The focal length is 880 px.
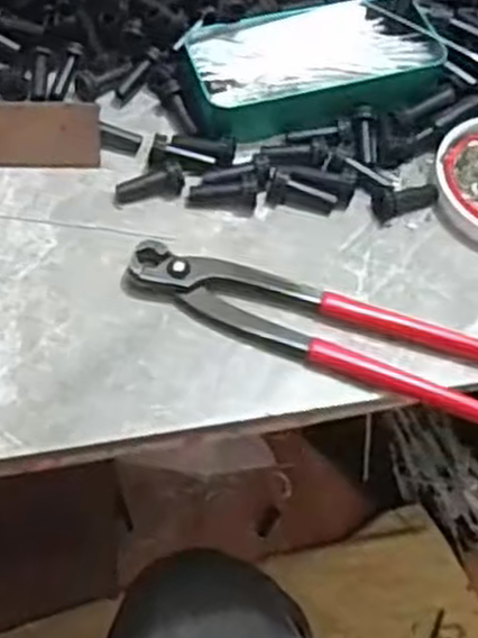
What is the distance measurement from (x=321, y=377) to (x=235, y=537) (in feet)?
2.724

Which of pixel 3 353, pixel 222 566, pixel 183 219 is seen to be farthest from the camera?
pixel 222 566

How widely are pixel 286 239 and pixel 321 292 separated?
42mm

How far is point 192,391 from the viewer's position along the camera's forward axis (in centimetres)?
43.5

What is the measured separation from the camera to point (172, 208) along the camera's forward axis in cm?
48.8

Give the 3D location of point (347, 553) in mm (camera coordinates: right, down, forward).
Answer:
(139, 301, 1210)

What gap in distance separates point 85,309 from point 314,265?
0.410ft

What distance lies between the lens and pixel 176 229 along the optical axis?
476mm

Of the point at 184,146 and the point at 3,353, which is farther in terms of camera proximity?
the point at 184,146

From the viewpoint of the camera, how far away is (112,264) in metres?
0.464

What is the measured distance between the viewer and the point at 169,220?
0.481m

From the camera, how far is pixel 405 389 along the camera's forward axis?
0.447 metres

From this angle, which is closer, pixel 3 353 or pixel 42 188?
pixel 3 353

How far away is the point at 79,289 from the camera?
455mm

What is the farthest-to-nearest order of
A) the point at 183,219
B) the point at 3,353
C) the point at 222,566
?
the point at 222,566, the point at 183,219, the point at 3,353

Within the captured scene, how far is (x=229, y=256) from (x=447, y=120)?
0.551 ft

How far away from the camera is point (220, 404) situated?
435 millimetres

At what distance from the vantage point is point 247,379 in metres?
0.444

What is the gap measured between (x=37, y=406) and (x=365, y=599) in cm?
86.5

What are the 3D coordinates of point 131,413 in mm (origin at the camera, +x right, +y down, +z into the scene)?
(-51, 44, 423)

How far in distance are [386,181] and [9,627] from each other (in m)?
0.900

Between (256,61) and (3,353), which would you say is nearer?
(3,353)

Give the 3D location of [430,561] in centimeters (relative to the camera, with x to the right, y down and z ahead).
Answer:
(24.8, 31.1, 121.9)
